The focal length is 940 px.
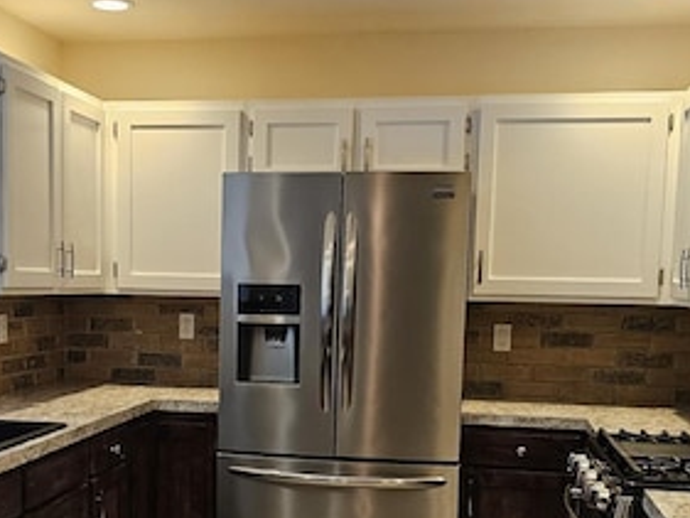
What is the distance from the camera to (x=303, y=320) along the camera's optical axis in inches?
139

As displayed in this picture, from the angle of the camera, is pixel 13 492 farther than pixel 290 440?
No

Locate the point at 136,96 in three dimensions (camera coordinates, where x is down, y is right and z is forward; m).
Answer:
(-0.74, -0.97, 4.42)

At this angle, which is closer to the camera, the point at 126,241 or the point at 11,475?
the point at 11,475

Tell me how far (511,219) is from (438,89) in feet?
2.40

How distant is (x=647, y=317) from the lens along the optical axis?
415 centimetres

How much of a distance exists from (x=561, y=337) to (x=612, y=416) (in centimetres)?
61

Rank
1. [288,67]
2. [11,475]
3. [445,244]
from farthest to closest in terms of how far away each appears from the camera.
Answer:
[288,67] > [445,244] > [11,475]

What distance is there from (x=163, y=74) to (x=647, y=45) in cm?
209

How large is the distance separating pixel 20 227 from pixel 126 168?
0.84 meters

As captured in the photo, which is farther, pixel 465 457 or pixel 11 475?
pixel 465 457

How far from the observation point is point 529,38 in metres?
4.20

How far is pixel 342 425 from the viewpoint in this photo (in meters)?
3.50

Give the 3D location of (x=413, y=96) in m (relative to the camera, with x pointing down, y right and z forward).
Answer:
(-0.68, 0.28, 4.20)

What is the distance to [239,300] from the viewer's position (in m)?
3.60

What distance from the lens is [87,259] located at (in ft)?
12.7

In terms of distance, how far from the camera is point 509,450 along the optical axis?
357 centimetres

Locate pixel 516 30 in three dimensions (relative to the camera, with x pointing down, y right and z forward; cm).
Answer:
(-95, 71, 420)

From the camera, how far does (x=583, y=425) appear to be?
349 centimetres

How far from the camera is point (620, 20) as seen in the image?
4076 mm

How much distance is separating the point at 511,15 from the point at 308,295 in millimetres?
1437

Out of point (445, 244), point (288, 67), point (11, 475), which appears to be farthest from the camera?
point (288, 67)

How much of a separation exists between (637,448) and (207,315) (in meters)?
2.15
